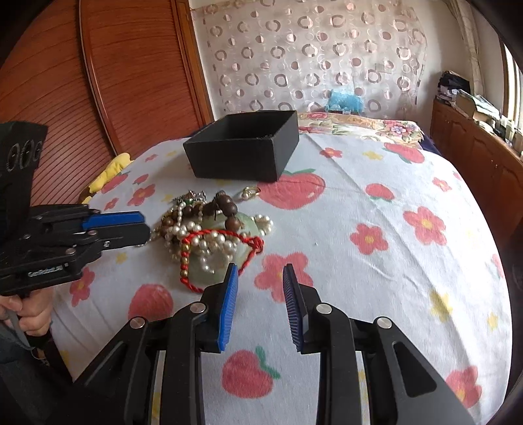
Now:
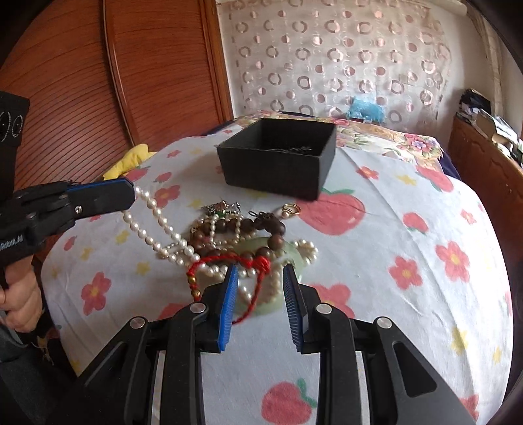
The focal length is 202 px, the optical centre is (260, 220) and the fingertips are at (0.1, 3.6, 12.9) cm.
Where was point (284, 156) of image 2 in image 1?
[242, 143]
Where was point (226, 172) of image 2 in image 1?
[193, 166]
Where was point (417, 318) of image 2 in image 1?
[385, 283]
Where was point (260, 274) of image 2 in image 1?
[220, 251]
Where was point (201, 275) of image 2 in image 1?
[170, 258]
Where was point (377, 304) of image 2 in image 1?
[337, 271]
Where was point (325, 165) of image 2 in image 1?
[282, 147]
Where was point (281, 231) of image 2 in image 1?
[233, 210]
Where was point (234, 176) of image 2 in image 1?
[200, 168]
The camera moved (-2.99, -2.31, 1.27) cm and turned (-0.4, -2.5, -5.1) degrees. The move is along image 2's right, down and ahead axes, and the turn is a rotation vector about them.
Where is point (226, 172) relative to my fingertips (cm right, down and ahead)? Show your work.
Match in image 1: (193, 166)
Lens distortion: too large to triangulate
Depth by eye ≈ 25.6 cm
Right of the camera ≈ -4.5 cm
Down from the camera ≈ -6.2 cm
From the fingertips = (right, down, depth) - fingertips = (-4.5, -6.2, 25.6) - (0.1, 3.6, 12.9) = (-4.6, -9.8, 12.7) cm
If I closed now, would that point be between the fingertips? no
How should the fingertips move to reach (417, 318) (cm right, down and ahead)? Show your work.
Match in image 1: (385, 283)
Lens distortion: too large to triangulate
Depth by eye ≈ 11.0 cm
Right of the camera ≈ 12.6 cm
Down from the camera ≈ 7.9 cm
From the fingertips = (right, down, depth) - fingertips = (12.6, 7.9, 11.0) - (0.1, 3.6, 12.9) = (12.5, 4.3, -1.9) cm
If I closed now, would that point be between the fingertips? no
